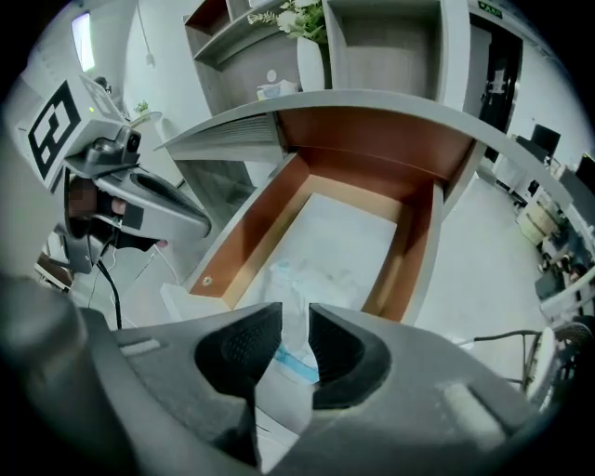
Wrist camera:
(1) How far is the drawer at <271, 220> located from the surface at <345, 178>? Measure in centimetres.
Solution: 12.6 cm or so.
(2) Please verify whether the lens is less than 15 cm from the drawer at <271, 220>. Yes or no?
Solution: No.
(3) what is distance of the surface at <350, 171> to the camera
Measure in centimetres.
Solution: Close to 17.7 cm.
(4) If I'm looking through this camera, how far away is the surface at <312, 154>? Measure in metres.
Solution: It's 0.185 m away.
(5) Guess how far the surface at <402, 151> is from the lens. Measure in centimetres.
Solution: 10.3 cm or so.
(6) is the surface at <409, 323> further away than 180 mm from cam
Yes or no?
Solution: No.
